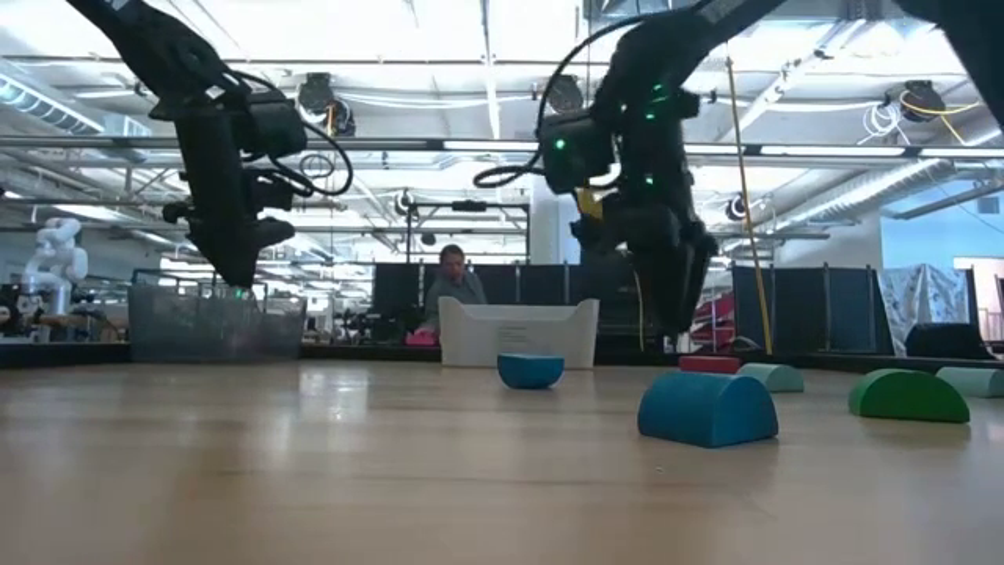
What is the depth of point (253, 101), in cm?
58.9
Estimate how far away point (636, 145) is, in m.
0.464
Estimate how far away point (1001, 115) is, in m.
0.413
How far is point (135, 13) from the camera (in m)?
0.492
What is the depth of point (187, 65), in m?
0.509
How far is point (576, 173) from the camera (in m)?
0.491
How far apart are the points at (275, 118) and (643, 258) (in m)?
0.444
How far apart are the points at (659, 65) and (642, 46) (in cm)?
2.3
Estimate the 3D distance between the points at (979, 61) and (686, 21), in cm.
23.2
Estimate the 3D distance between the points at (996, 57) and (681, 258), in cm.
28.1
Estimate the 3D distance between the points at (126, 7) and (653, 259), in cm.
54.6
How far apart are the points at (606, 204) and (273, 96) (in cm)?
41.8
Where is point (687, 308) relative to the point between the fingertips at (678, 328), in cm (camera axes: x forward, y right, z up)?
1.4, 1.4, 1.8
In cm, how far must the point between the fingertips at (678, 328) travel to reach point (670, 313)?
3.0
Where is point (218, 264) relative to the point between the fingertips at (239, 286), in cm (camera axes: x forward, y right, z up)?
-1.4, -1.8, 2.7
